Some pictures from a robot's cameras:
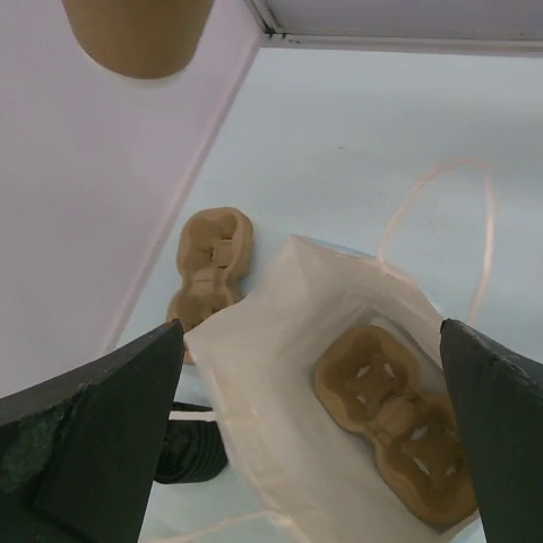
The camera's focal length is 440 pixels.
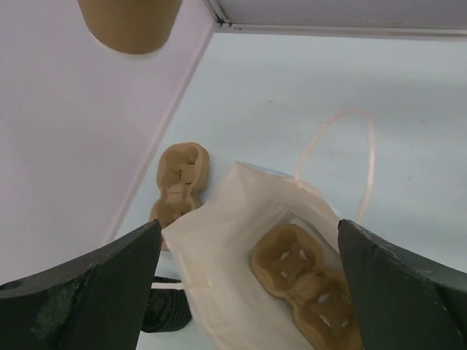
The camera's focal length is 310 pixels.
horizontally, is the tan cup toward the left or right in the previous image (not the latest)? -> Left
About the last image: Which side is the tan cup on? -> Left
